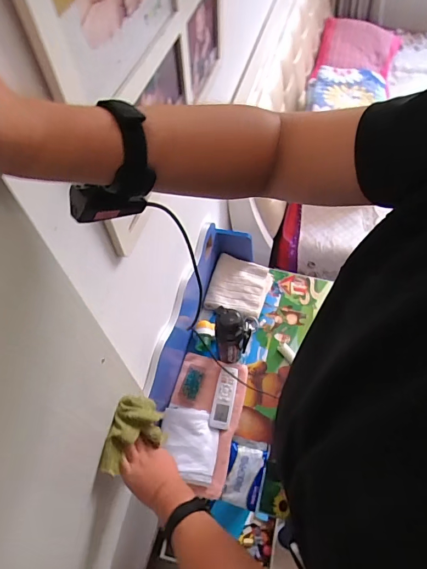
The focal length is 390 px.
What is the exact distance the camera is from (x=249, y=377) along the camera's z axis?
3.450 feet

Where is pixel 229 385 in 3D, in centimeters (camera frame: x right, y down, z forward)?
(4.1, 26.3, 100.1)

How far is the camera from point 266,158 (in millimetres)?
398

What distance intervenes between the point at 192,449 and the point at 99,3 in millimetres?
858

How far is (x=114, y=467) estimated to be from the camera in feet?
1.95

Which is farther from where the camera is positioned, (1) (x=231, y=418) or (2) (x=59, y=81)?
(1) (x=231, y=418)

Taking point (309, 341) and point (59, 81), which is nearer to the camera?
point (59, 81)

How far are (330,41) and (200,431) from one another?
193.5 cm

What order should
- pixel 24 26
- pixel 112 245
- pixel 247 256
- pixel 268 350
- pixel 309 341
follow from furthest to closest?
1. pixel 247 256
2. pixel 268 350
3. pixel 112 245
4. pixel 309 341
5. pixel 24 26

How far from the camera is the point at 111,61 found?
45.7 cm

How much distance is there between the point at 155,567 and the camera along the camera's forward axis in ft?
4.05

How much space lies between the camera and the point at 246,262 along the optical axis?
3.970 feet

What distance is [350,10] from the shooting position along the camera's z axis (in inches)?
91.39

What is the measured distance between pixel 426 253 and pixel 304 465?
201mm

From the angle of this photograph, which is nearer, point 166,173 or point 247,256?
point 166,173

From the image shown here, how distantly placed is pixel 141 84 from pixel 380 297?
1.396 feet

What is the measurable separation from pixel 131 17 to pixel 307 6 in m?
1.71

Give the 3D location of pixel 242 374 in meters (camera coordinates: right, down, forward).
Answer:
(0.078, 0.238, 1.024)

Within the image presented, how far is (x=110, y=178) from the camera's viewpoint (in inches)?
12.59

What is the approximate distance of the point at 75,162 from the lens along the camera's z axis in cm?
29.3

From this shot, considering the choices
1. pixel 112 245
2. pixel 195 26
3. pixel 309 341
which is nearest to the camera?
pixel 309 341

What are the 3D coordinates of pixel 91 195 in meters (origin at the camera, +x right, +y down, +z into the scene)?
(-0.110, -0.080, 0.349)

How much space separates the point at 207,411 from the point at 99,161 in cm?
79.6
